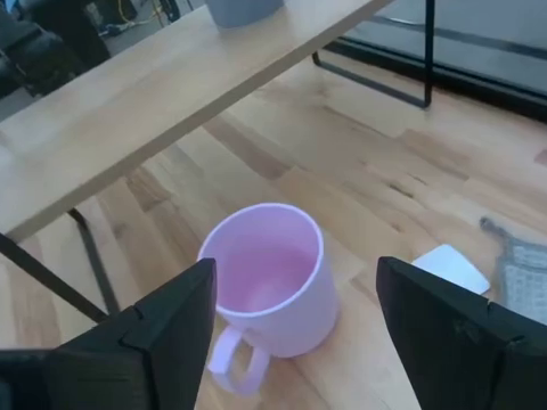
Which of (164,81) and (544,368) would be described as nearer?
(544,368)

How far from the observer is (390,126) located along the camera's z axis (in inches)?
16.61

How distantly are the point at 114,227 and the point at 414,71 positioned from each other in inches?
16.27

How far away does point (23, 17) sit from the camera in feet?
1.84

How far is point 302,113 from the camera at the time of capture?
486 mm

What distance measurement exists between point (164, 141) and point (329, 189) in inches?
7.22

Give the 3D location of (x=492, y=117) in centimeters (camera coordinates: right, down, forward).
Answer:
(22.6, -9.0, 38.7)

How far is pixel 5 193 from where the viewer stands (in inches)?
10.60

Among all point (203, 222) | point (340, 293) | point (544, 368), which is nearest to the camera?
point (544, 368)

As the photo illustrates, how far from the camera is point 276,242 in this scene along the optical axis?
0.28m

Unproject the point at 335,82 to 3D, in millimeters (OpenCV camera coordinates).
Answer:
(84, -167, 509)

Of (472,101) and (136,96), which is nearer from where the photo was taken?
(136,96)

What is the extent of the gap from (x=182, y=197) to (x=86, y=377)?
0.41 meters

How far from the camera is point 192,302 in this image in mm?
77

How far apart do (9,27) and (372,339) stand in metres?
0.62

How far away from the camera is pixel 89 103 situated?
334mm

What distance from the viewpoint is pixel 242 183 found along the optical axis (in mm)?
428

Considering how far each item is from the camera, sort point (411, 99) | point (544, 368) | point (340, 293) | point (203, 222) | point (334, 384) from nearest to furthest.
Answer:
point (544, 368) < point (334, 384) < point (340, 293) < point (203, 222) < point (411, 99)

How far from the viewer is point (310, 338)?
0.26 m

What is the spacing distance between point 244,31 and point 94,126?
0.16 m

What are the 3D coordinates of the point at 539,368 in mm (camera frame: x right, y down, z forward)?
(38, 23, 54)

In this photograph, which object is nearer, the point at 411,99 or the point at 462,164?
the point at 462,164

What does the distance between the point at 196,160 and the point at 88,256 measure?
6.94 inches
